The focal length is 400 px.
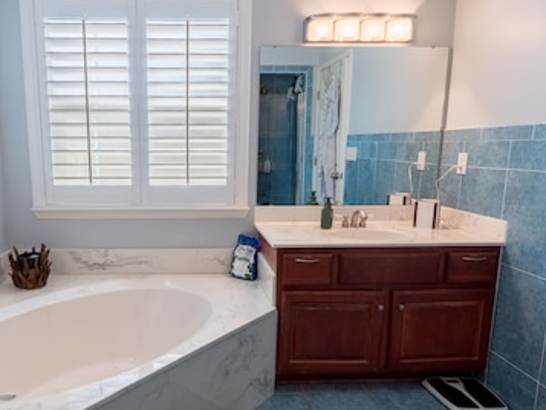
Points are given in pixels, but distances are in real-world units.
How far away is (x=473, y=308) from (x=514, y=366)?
1.01ft

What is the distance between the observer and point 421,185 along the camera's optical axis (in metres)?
2.70

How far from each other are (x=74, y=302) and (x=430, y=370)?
1.97 meters

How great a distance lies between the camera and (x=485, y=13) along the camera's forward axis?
2.42m

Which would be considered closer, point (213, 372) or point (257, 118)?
point (213, 372)

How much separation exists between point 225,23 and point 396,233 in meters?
1.56

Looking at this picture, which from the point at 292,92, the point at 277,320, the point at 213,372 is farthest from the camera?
the point at 292,92

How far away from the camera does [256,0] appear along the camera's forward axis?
7.77 feet

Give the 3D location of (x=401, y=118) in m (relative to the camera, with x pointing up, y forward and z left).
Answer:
(0.53, 2.66, -0.75)

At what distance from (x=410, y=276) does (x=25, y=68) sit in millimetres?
2415

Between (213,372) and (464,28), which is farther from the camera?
(464,28)

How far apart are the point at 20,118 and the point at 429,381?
2.78 metres

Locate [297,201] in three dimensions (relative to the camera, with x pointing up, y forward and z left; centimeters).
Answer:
(2, 258, -13)

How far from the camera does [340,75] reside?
2.52 meters

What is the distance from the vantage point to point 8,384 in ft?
5.57

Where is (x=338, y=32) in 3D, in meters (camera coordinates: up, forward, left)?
(0.99, 2.45, -0.35)

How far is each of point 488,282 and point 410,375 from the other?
0.65 metres

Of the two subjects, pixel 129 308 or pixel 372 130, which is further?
pixel 372 130

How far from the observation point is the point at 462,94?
2579mm

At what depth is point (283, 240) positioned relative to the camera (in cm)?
209

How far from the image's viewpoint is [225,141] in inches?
95.4

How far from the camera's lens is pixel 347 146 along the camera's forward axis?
259 centimetres

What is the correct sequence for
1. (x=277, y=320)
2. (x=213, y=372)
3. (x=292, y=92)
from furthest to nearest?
1. (x=292, y=92)
2. (x=277, y=320)
3. (x=213, y=372)
